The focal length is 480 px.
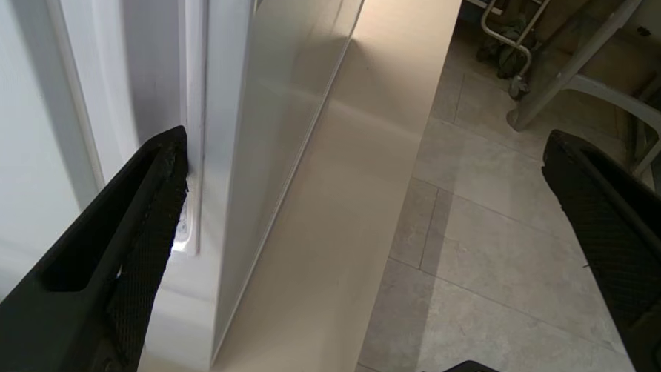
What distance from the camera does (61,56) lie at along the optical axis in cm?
12.5

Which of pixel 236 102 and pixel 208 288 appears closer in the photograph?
pixel 236 102

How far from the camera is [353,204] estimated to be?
41.8 centimetres

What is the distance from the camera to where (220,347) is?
12.30 inches

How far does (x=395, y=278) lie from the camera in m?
1.39

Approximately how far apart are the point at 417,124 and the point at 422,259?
3.346 ft

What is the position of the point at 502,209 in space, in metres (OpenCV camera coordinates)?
(0.585, 0.077, 1.637)

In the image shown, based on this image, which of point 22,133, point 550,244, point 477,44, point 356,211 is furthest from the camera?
point 477,44

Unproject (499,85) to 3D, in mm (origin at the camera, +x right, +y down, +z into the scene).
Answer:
(701, -420, 1983)

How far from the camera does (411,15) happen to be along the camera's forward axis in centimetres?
61.1

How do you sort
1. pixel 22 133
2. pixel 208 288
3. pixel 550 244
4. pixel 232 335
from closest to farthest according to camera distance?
pixel 22 133 → pixel 208 288 → pixel 232 335 → pixel 550 244

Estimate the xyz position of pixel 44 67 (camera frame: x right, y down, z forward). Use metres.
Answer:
(-0.076, -0.032, 0.126)

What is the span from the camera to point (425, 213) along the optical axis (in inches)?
60.88

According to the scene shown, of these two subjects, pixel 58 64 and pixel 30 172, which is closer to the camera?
pixel 58 64

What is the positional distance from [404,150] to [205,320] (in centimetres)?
27.9

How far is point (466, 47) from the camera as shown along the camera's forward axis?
2.02 meters

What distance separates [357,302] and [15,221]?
236mm

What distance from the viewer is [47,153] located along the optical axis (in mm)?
154

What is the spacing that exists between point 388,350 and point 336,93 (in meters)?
0.92

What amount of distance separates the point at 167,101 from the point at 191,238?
69 mm

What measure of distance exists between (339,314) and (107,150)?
244 millimetres

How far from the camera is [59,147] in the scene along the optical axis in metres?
0.15

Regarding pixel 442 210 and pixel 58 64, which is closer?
pixel 58 64
